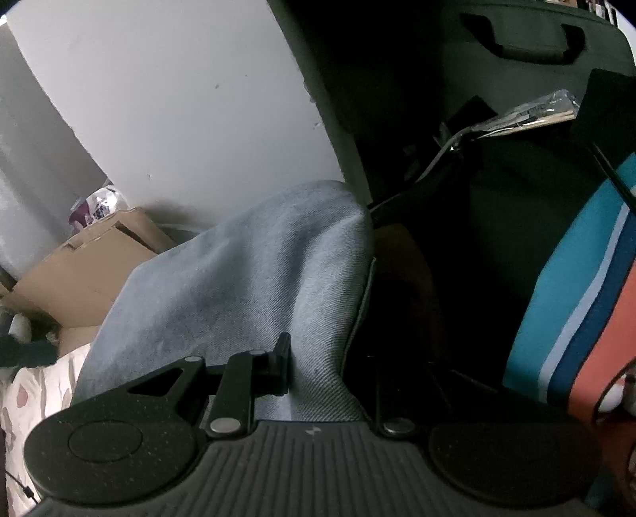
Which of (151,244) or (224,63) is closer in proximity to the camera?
(224,63)

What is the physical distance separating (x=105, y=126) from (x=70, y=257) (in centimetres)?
26.2

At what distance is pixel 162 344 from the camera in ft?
0.507

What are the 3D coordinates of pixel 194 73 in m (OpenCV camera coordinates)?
(-0.104, -0.166, 0.192)

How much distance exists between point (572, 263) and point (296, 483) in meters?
0.113

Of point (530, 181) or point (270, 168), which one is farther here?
point (270, 168)

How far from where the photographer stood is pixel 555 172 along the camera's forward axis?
7.49 inches

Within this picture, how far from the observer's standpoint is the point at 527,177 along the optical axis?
0.212m

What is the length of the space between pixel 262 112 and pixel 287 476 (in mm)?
257

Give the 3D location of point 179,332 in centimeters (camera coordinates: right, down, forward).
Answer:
(-8.3, 3.6, 16.0)

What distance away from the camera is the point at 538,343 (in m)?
0.090

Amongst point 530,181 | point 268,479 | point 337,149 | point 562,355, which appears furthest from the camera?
point 337,149

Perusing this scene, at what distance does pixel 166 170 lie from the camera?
26.2 centimetres

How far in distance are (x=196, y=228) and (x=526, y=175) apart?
1.156 ft

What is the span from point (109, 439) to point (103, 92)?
0.294 metres

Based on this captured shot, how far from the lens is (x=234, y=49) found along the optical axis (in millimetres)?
180

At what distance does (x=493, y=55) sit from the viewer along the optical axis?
24.3 cm

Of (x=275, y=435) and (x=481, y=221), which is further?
(x=481, y=221)

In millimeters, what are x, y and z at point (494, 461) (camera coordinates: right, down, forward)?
(35, 37, 42)

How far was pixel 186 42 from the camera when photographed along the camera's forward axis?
0.168m

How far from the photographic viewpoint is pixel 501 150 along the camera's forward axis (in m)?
0.253

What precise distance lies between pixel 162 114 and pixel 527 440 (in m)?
0.313

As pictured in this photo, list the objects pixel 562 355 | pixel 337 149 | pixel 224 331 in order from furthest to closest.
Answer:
pixel 337 149
pixel 224 331
pixel 562 355
